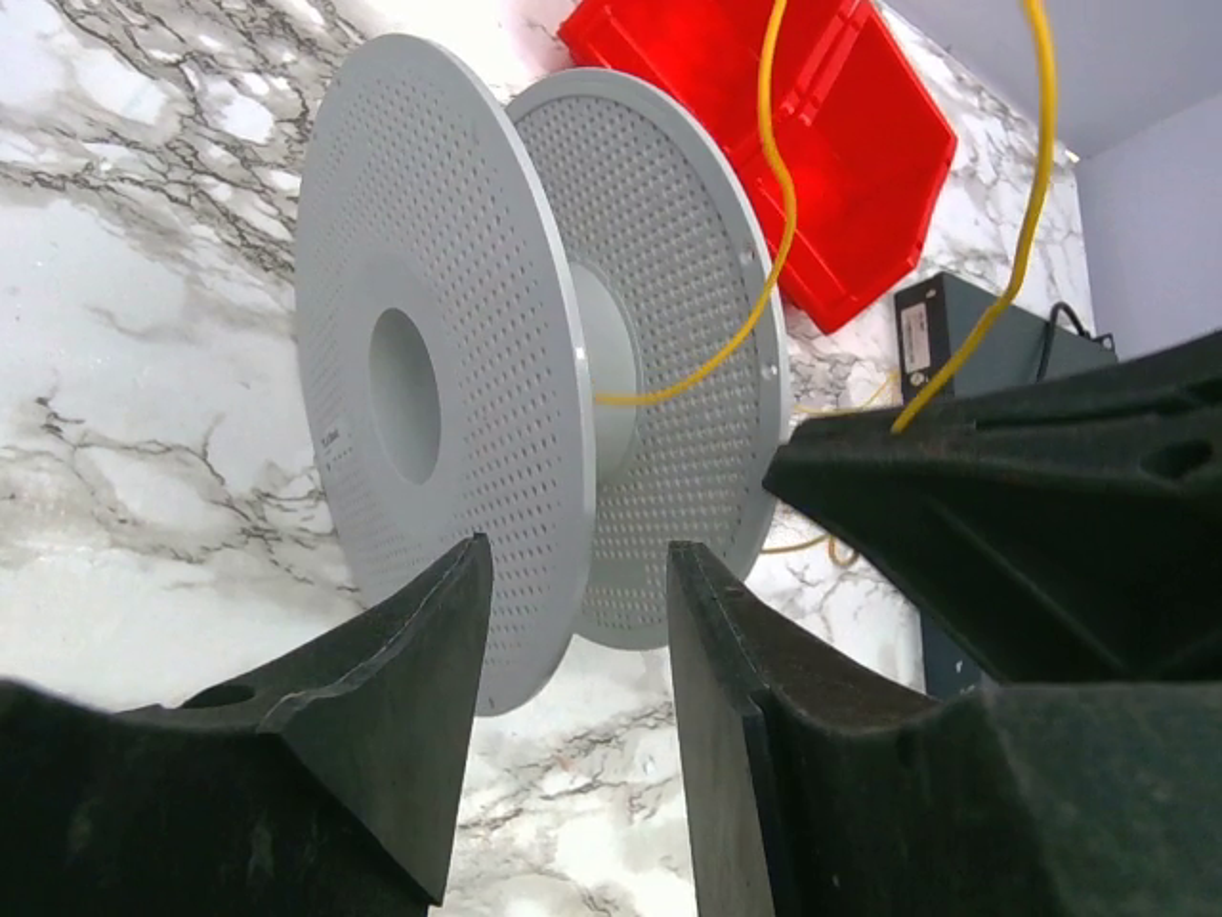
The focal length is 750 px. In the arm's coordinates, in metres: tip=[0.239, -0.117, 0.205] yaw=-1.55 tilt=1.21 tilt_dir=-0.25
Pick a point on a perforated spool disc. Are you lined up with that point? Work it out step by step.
Perforated spool disc: pixel (440, 333)
Going straight down, the gripper lands at: (328, 611)
Error right in the image ≈ -0.014 m (measured in the arm's xy plane; from this camera angle, the point appears right of the landing spot)
Error up in the image ≈ 0.063 m
Image right, in the arm's axes = (cos(yaw), sin(yaw)) = (cos(-1.55), sin(-1.55)) = (0.021, -1.000)
Image up, in the arm's axes = (-sin(yaw), cos(yaw)) = (1.000, 0.021)
Move = error right × image right + error up × image up = -0.014 × (0.021, -1.000) + 0.063 × (1.000, 0.021) = (0.063, 0.015) m
Goal = tip + move = (0.239, -0.117) + (0.063, 0.015) = (0.302, -0.102) m
Length of the move = √(0.063² + 0.015²) = 0.065 m
Lined up (within 0.02 m)? 0.065 ≥ 0.02, so no
